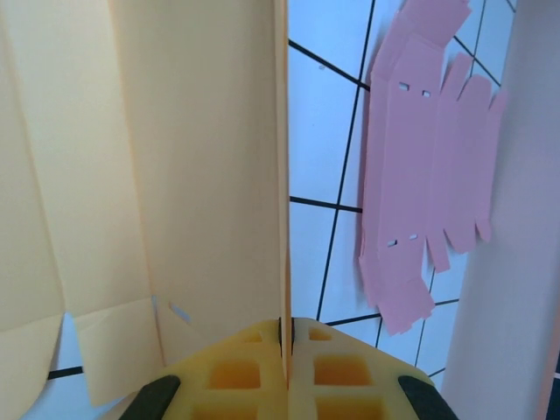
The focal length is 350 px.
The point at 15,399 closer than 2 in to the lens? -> no
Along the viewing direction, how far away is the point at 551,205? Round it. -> roughly 18 in
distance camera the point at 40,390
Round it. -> roughly 6 in
